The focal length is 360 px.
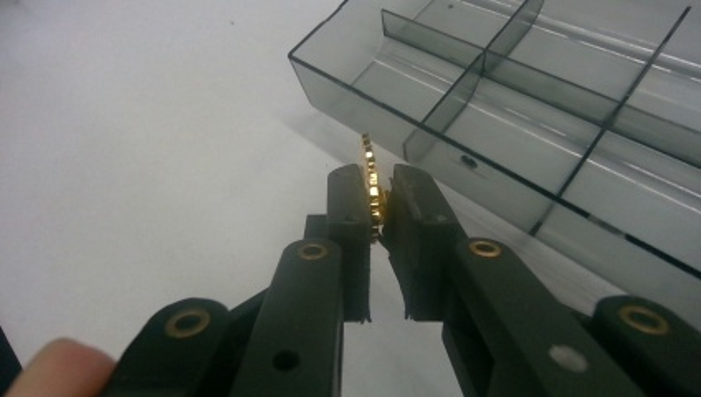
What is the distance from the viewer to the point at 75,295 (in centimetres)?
17.6

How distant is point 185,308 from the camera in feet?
0.203

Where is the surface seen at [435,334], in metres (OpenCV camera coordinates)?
(0.033, 0.053, 0.138)

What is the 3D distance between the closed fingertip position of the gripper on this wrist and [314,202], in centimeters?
6.5

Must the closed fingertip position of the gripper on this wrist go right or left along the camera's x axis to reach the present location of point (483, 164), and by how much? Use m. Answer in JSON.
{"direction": "right", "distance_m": 0.034}

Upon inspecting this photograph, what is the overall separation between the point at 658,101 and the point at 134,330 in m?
0.258

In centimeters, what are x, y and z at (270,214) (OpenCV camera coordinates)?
(-3.9, 0.8, 17.5)

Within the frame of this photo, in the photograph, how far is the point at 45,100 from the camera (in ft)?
0.817

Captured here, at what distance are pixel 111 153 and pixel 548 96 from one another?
0.782 ft

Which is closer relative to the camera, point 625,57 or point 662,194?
point 662,194

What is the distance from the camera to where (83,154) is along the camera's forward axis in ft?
0.714

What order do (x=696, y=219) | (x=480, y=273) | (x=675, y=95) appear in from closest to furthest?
(x=480, y=273) → (x=696, y=219) → (x=675, y=95)

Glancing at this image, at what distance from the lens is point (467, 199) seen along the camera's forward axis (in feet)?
0.519

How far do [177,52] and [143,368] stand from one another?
245 mm

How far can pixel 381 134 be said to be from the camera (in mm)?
153

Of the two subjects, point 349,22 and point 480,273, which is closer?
point 480,273

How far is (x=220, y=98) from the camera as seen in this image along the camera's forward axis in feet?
0.707

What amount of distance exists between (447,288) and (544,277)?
0.274 feet

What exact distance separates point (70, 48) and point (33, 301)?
0.649ft

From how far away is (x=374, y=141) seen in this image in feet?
0.544

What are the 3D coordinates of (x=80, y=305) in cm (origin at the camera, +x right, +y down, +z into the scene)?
(-13.1, 5.2, 17.3)

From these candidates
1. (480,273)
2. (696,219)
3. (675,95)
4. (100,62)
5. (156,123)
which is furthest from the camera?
(100,62)

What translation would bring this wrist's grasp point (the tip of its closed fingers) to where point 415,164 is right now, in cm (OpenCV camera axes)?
(1.9, -2.1, 4.1)

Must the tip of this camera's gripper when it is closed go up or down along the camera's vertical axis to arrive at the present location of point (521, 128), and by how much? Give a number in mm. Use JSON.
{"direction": "up", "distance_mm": 39}

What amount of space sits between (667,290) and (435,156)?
0.080 m

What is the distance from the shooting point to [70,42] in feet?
0.903

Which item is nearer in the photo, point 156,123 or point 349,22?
point 349,22
